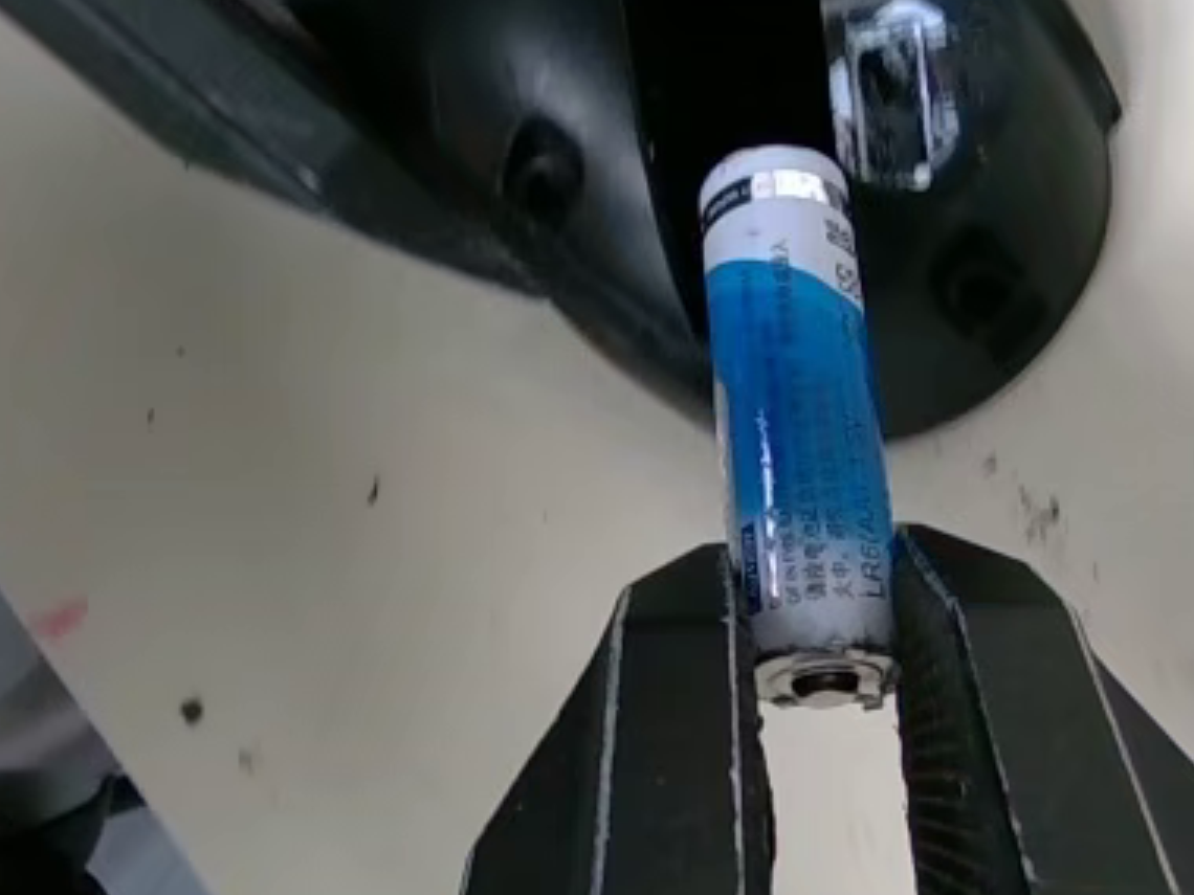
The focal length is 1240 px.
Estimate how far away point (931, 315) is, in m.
0.126
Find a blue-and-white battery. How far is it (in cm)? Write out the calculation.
Position in the image: (787, 306)
Edges: (721, 437), (877, 420)
Apparent size = √((877 − 721)² + (437 − 420)²) = 157 px
True size ≈ 1.3 cm
Depth = focal length × true size / apparent size = 1240 × 1.3 / 157 = 10.3 cm
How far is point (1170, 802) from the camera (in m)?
0.066
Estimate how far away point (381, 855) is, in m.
0.150
